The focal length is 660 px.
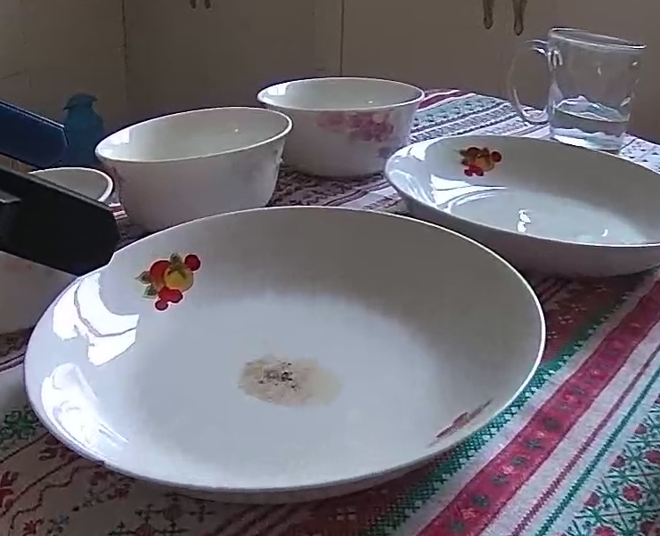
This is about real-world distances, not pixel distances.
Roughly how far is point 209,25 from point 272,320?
153.1 centimetres

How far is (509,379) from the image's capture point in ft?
0.66

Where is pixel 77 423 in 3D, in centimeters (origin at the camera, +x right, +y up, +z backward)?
(-8.1, -4.6, -19.7)

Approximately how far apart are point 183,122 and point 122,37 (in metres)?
1.65

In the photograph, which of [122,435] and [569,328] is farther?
[569,328]

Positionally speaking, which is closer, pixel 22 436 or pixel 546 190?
pixel 22 436

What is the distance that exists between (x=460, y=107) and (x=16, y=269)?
47.5cm

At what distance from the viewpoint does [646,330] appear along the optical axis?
0.898 feet

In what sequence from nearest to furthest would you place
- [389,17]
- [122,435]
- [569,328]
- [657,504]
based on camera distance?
[657,504], [122,435], [569,328], [389,17]

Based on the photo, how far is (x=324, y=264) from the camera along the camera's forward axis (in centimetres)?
30.1

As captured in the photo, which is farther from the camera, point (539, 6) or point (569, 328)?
point (539, 6)

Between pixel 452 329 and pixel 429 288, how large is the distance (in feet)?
0.09

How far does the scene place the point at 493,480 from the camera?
0.643ft

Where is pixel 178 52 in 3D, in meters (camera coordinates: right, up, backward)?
(-0.418, 0.609, -1.744)

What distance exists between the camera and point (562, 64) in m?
0.49

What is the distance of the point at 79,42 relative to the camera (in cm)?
176.1

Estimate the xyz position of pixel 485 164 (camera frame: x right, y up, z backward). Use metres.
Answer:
(0.099, 0.070, -0.424)

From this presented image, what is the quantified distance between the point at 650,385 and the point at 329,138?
0.821 ft

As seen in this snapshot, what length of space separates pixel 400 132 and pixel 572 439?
0.26 metres

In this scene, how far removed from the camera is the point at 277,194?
42.1 cm

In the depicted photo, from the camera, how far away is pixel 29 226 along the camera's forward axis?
139 mm

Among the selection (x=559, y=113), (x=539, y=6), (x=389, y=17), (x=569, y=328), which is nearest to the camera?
(x=569, y=328)

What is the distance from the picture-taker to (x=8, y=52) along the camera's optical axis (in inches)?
63.52
